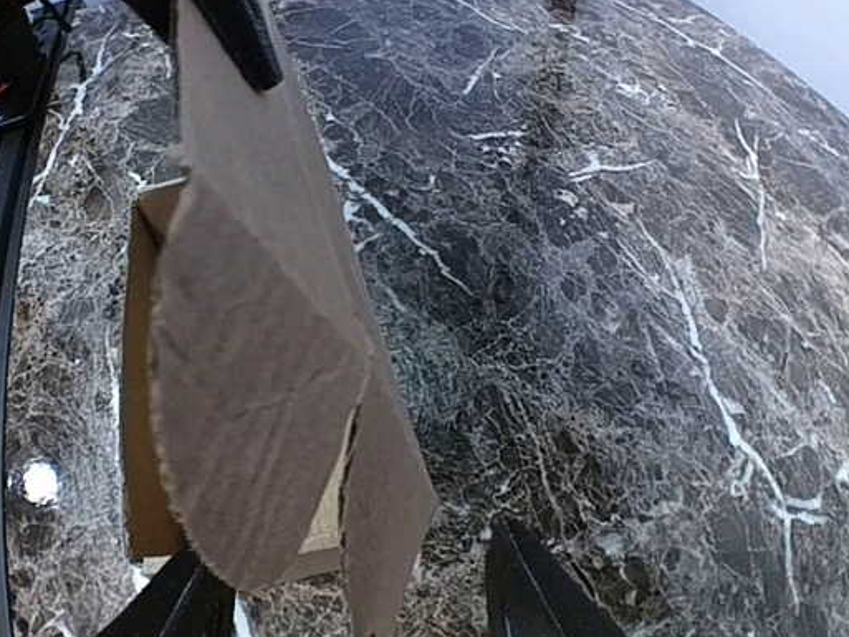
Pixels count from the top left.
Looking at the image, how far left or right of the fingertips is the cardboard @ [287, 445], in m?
Left: 0.010 m
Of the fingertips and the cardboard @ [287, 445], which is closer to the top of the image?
The cardboard @ [287, 445]
